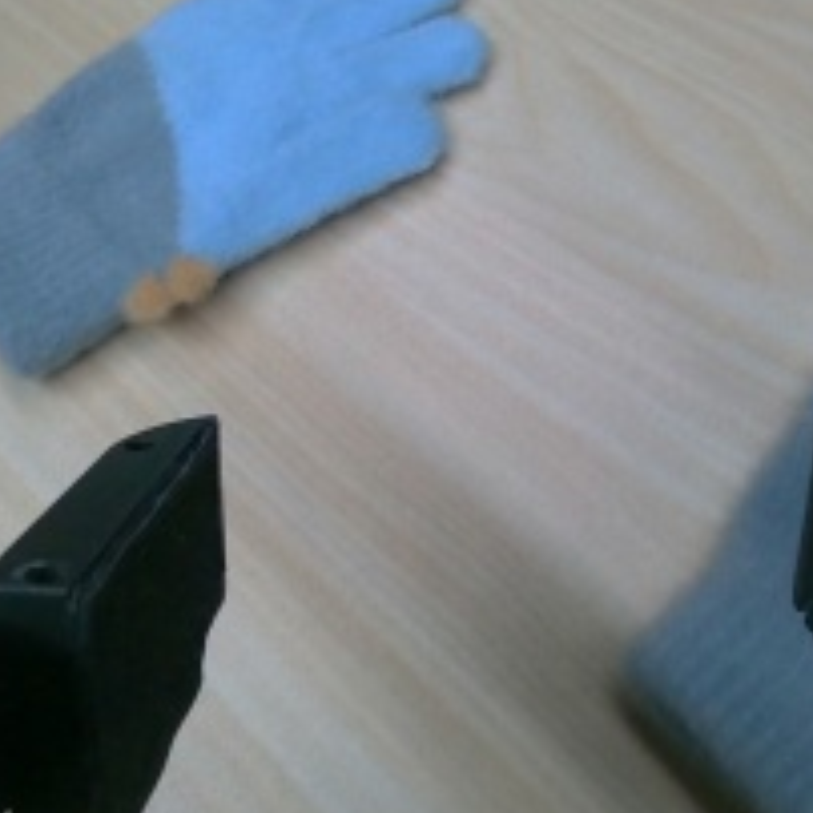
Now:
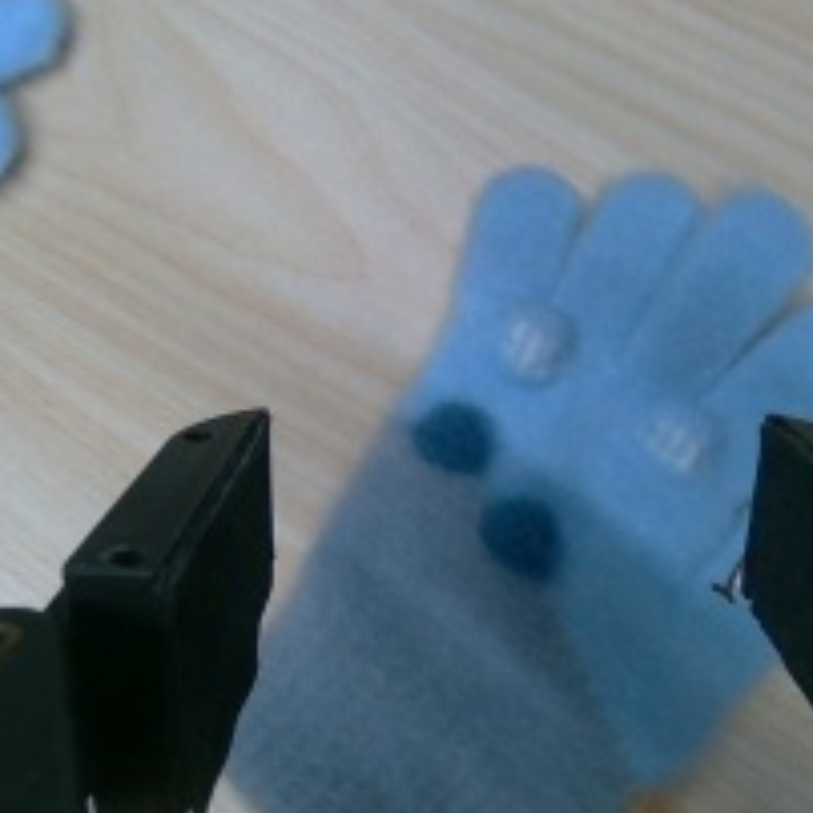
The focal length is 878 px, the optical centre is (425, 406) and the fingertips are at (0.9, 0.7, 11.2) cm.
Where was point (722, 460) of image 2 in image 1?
out of view
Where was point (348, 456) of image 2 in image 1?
[756, 434]
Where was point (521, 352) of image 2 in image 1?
out of view
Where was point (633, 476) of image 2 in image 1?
out of view
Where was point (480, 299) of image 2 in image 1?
out of view
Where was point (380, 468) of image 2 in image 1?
[791, 446]
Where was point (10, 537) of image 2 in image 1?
[416, 478]
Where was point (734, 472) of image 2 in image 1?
out of view
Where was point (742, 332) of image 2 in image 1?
out of view
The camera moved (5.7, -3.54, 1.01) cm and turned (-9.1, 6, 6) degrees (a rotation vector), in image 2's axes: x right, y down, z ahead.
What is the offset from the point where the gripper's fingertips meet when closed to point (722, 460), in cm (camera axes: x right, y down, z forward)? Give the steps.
In image 1: out of view, so can't triangulate
Estimated depth ≈ 14.2 cm
Right of the camera = (x - centre x) * depth / focal length = (722 - 425) * 14.2 / 878 = 4.8 cm
Down from the camera = (y - centre y) * depth / focal length = (460 - 406) * 14.2 / 878 = 0.9 cm
Offset = (right, down, depth) - fingertips = (4.8, 0.9, 14.2) - (0.9, 0.7, 11.2) = (3.9, 0.2, 3.0) cm
Is that point where the fingertips would close? no
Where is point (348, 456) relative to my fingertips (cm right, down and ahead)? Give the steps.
In image 1: (756, 434)
Lens distortion: small
With the camera's turn undone = (756, 434) rotated by (9.1, -6, -6) degrees = (651, 266)
Shift in x = 651 - 348 = 303 px
Pixels from centre = 651 - 425 = 226 px
Depth = (focal length * move right - pixels from centre * move ahead) / shift = (878 * 5.7 - 226 * 1.01) / 303 = (5004.6 - 228.26) / 303 = 4776.34 / 303 = 15.8 cm
Right of the camera = (x - centre x) * depth / focal length = (348 - 425) * 15.8 / 878 = -1.4 cm
Down from the camera = (y - centre y) * depth / focal length = (456 - 406) * 15.8 / 878 = 0.9 cm
Offset = (right, down, depth) - fingertips = (-1.4, 0.9, 15.8) - (0.9, 0.7, 11.2) = (-2.3, 0.2, 4.6) cm
Is that point where the fingertips would close? no
